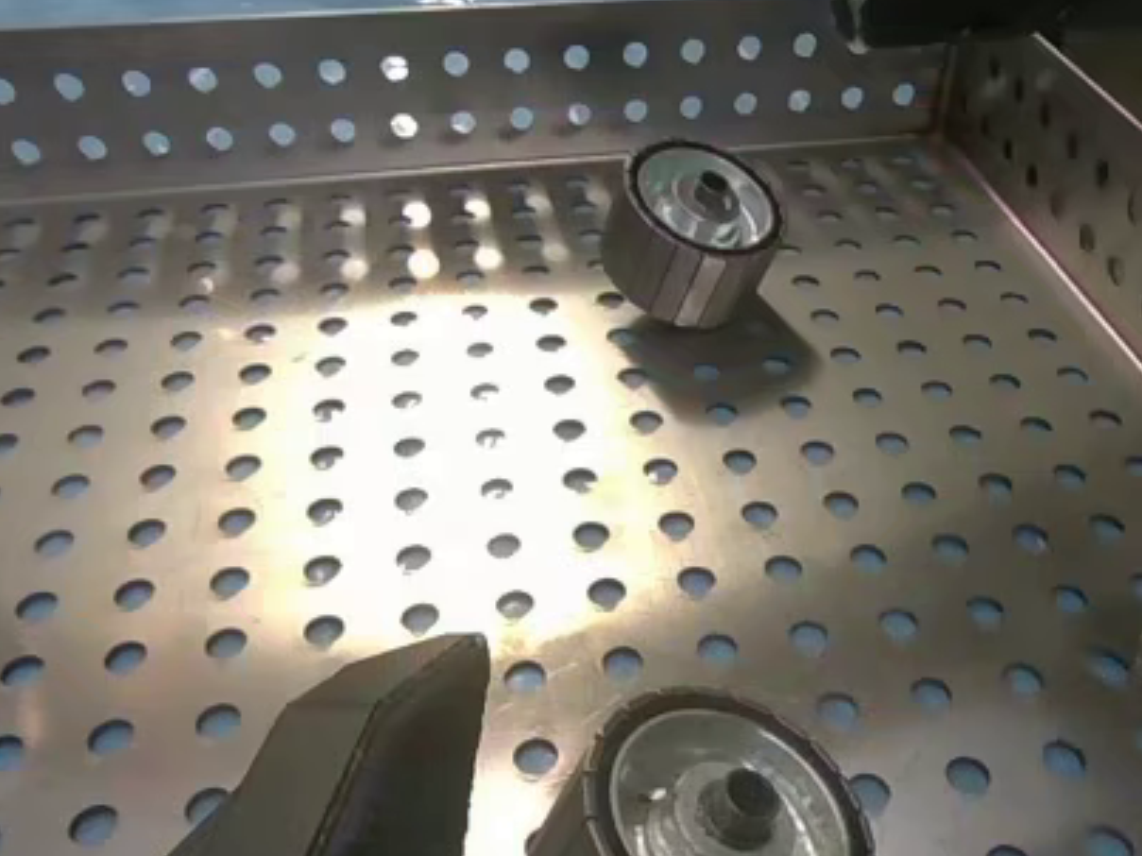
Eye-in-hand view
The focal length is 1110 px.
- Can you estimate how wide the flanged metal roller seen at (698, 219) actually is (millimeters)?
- approx. 33 millimeters
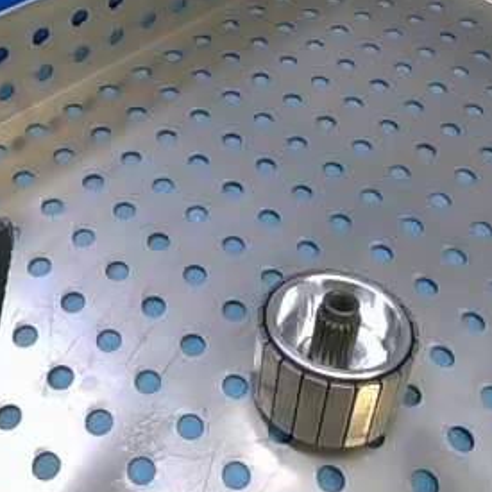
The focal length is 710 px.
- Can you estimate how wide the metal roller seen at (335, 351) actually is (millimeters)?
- approx. 33 millimeters
